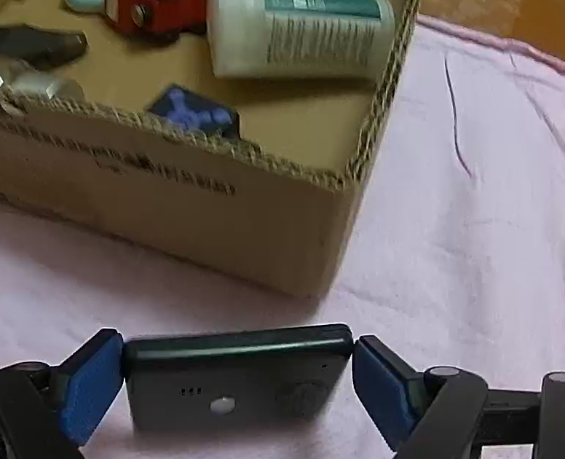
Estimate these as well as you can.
Farther one, the point at x=550, y=446 or the point at x=102, y=255? Answer in JSON. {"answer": "point at x=102, y=255"}
which is nearer, the point at x=365, y=451 or the point at x=65, y=456
Answer in JSON. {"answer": "point at x=65, y=456"}
Based on this photo, what's the distance between the point at x=365, y=451 and the point at x=248, y=252, in centimeters? Answer in JSON. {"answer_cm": 9}
Is the point at x=248, y=252 or the point at x=425, y=199 the nearer one? Answer in JSON. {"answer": "point at x=248, y=252"}
What's the z-distance of the point at x=328, y=285 from the camera, in centimeters? Answer in JSON. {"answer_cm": 21}
The point at x=425, y=199 to the point at x=328, y=285, how far, in centimeters? Answer in JSON. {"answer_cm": 8}
Distance between the point at x=65, y=456 and the point at x=550, y=446 please
Answer in centimeters. Answer in JSON. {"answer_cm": 7}
